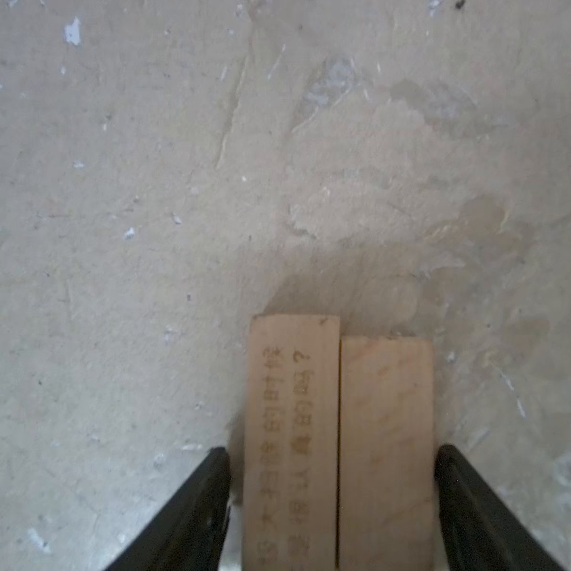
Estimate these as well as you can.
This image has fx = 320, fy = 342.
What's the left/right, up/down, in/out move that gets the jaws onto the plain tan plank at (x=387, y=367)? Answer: 16 millimeters to the right; 30 millimeters up; 5 millimeters forward
